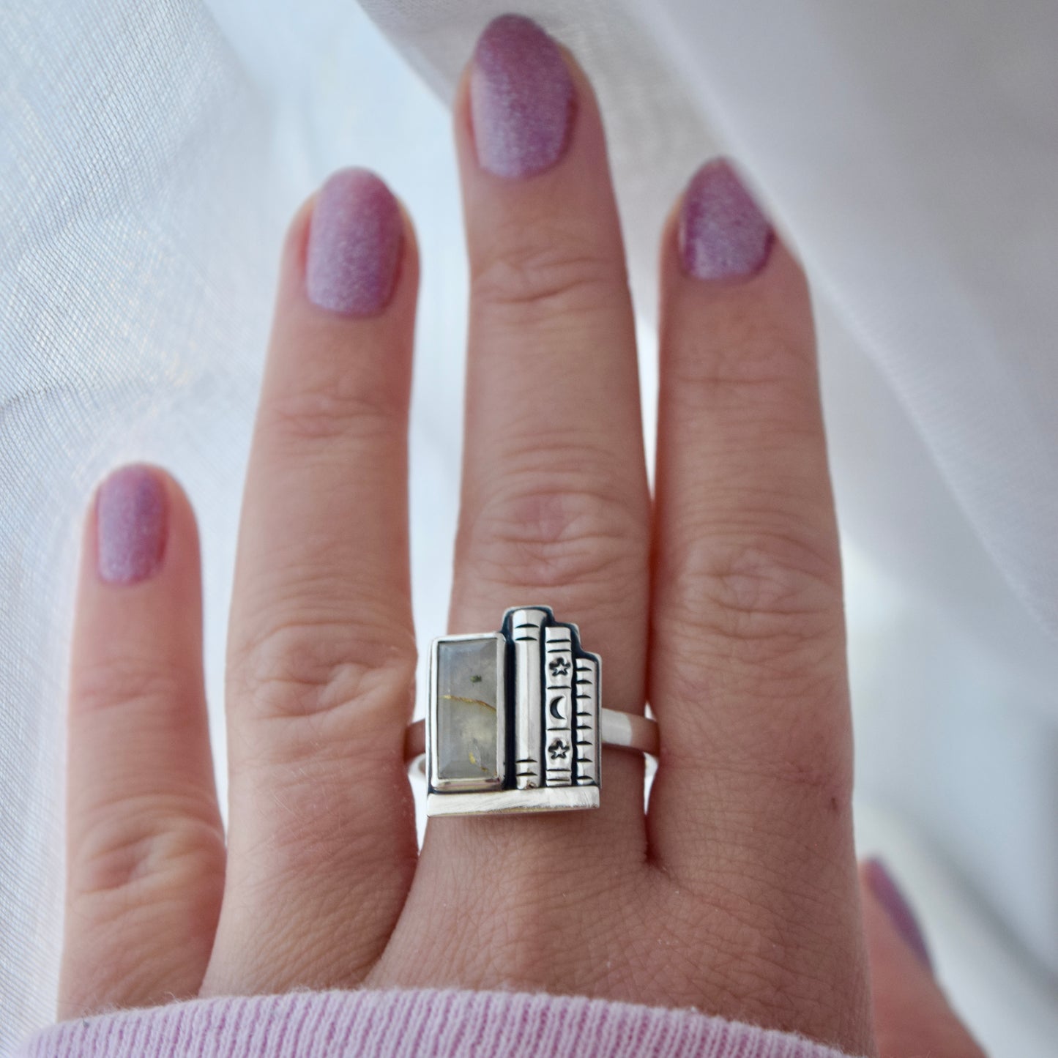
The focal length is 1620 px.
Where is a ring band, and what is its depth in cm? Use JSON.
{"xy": [608, 729], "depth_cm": 13.9}
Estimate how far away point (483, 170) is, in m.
0.151
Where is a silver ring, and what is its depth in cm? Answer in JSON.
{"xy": [518, 720], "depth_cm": 13.3}
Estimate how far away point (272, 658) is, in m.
0.147
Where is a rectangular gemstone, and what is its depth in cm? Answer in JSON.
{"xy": [468, 712], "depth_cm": 13.3}
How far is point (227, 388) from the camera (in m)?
0.164
